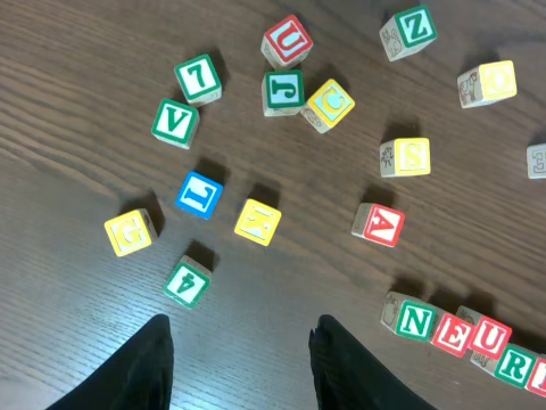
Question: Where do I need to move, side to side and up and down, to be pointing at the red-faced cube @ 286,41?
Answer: Right 0.038 meters and up 0.060 meters.

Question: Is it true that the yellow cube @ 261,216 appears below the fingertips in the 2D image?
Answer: No.

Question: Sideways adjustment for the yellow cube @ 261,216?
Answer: Right 0.018 meters.

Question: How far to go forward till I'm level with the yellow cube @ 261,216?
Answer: 0.194 meters.

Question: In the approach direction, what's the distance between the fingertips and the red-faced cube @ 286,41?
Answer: 0.254 meters.

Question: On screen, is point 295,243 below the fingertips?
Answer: No.

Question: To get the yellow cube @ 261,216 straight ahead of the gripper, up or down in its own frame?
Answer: Down.

